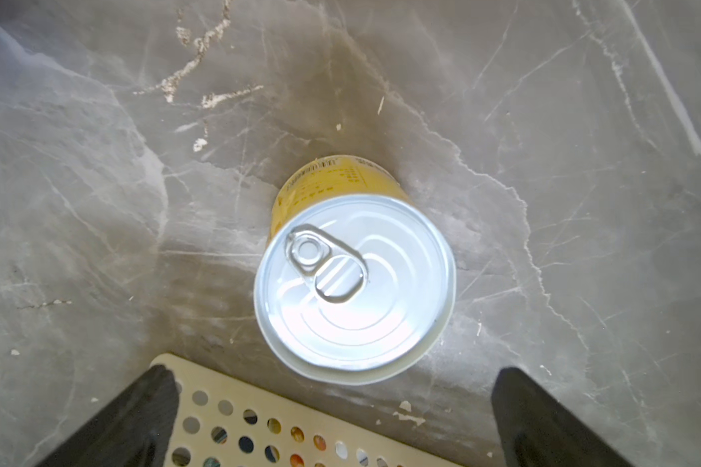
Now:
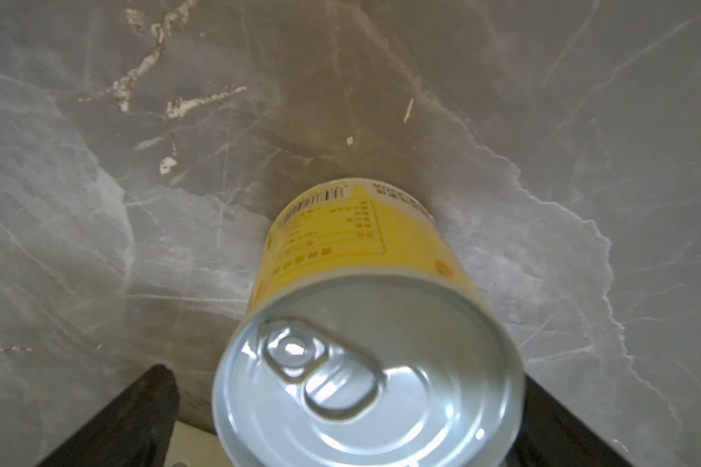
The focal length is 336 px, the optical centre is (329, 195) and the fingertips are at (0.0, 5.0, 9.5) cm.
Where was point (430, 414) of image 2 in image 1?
[396, 299]
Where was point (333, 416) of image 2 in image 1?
[334, 300]
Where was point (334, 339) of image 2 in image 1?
[335, 244]
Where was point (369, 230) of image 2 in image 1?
[356, 179]
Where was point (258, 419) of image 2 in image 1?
[283, 308]
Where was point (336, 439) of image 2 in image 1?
[335, 319]
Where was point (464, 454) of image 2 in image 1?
[418, 333]
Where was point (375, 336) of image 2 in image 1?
[361, 242]
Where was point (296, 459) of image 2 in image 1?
[308, 339]
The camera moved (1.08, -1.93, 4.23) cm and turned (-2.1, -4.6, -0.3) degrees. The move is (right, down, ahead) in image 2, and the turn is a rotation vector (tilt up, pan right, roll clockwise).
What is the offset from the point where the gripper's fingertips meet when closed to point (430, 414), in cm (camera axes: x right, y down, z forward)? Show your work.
Match in image 1: (396, 299)
Lens distortion: small
Corrected for the turn = (396, 299) rotated by (2.1, 4.6, 0.3) degrees = (423, 288)
Disparity in y = 288 - 414 = -126 px
Pixels from centre = 288 - 195 = 93 px
Depth = (focal length · move down - pixels from centre · move ahead) / disparity = (336 · (-1.93) - 93 · 4.23) / (-126) = (-648.48 - 393.39) / (-126) = -1041.87 / (-126) = 8.3 cm
Right of the camera ≈ 2.5 cm
Down from the camera ≈ 5.0 cm
From the fingertips = (right, down, depth) - fingertips = (2.5, 5.0, 8.3) - (0.0, 5.0, 9.5) = (2.5, 0.0, -1.2) cm
If I closed now, would that point be between the fingertips? maybe
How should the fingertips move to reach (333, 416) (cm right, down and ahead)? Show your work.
Match in image 1: (334, 300)
Lens distortion: small
Corrected for the turn = (334, 300) rotated by (2.1, 4.6, 0.3) degrees = (360, 287)
Disparity in y = 287 - 416 = -129 px
Pixels from centre = 287 - 195 = 92 px
Depth = (focal length · move down - pixels from centre · move ahead) / disparity = (336 · (-1.93) - 92 · 4.23) / (-129) = (-648.48 - 389.16) / (-129) = -1037.64 / (-129) = 8.0 cm
Right of the camera ≈ 0.1 cm
Down from the camera ≈ 5.0 cm
From the fingertips = (right, down, depth) - fingertips = (0.1, 5.0, 8.0) - (0.0, 5.0, 9.5) = (0.1, 0.0, -1.5) cm
If I closed now, would that point be between the fingertips? yes
